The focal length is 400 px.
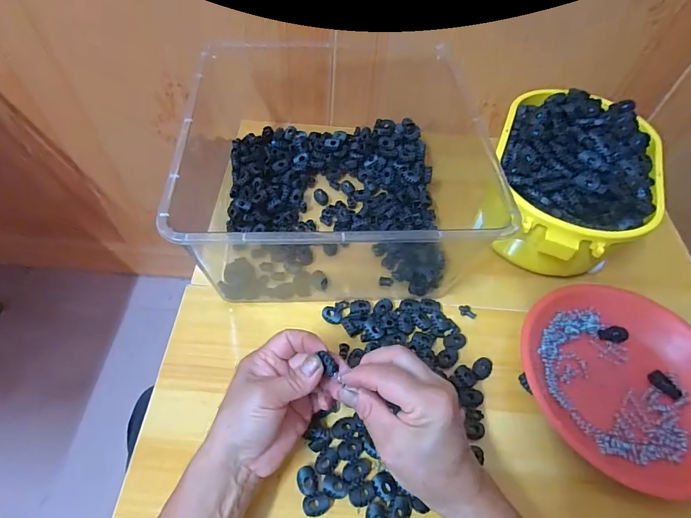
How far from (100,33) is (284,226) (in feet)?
1.180

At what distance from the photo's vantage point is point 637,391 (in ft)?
1.340

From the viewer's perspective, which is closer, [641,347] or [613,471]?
[613,471]

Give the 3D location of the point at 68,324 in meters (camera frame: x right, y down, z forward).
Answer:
(-0.693, 0.163, 0.968)

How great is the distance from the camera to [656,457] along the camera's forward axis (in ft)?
1.224

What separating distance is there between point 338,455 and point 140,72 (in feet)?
1.876

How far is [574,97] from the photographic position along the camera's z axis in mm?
498

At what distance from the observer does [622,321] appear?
1.457 feet

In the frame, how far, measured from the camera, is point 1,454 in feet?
2.617

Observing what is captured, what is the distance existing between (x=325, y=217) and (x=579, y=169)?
275 mm

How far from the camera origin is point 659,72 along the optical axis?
55.2 centimetres

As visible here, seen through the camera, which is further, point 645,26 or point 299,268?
point 645,26

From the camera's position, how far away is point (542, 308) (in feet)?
1.422

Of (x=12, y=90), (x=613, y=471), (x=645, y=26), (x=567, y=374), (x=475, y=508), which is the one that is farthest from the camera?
(x=12, y=90)

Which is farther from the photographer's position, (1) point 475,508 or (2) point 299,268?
(2) point 299,268

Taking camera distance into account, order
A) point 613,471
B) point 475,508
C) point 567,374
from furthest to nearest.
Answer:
1. point 567,374
2. point 613,471
3. point 475,508

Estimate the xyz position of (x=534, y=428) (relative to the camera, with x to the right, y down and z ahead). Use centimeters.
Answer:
(17.3, 15.6, 38.3)

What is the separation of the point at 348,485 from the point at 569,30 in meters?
0.581

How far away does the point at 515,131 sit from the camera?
0.470 meters

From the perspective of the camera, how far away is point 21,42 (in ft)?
1.710

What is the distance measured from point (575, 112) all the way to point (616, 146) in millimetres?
63

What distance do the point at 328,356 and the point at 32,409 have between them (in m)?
0.921

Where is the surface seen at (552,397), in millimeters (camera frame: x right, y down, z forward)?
(196, 132, 395)
